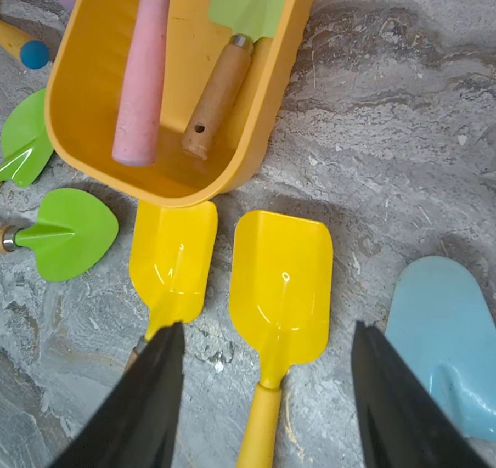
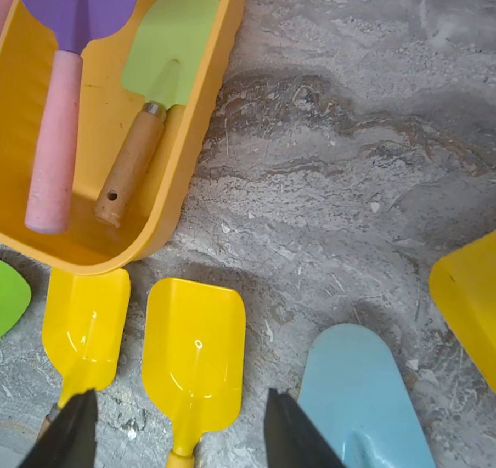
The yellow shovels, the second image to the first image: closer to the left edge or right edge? right edge
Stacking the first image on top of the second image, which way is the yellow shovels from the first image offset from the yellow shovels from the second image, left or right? right
